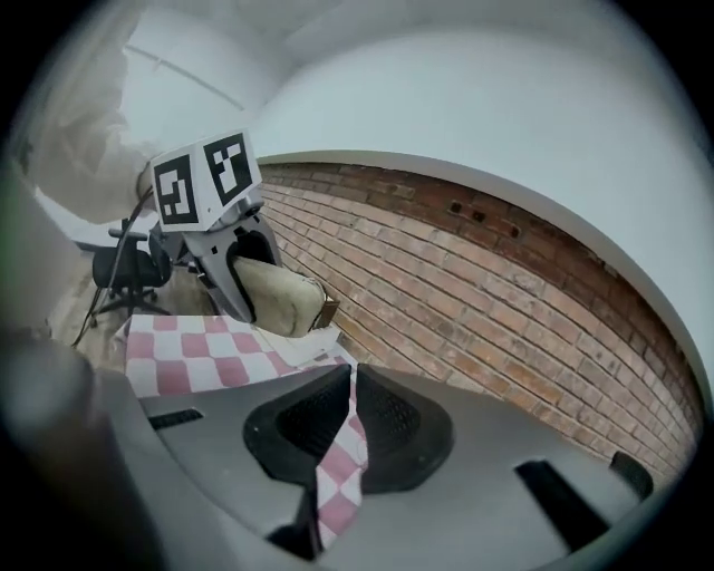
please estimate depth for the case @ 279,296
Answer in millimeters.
161 millimeters

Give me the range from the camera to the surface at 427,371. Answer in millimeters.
462 millimeters

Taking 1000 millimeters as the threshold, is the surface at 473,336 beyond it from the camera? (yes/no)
no

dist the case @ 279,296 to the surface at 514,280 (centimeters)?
56.0 centimeters

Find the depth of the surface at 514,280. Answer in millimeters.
373 millimeters

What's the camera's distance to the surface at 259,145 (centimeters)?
103.7 centimeters

